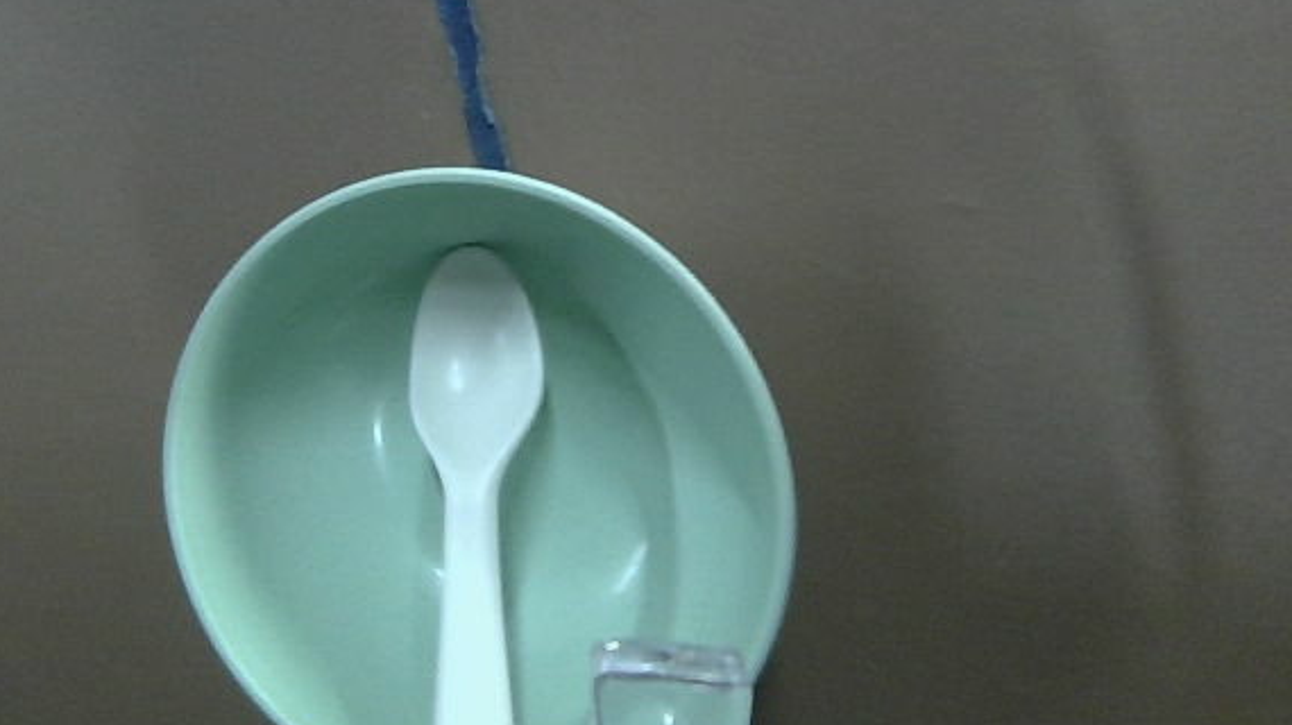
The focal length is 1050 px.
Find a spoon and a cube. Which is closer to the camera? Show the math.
Spoon: pixel (474, 381), depth ≈ 25.0 cm
Cube: pixel (672, 696), depth ≈ 14.8 cm
Comparison: 14.8 < 25.0
Closer: cube
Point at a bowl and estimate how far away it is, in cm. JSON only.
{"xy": [293, 447], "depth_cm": 25.7}
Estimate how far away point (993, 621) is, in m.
0.247
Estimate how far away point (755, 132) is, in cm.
25.2
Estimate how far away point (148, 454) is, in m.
0.300
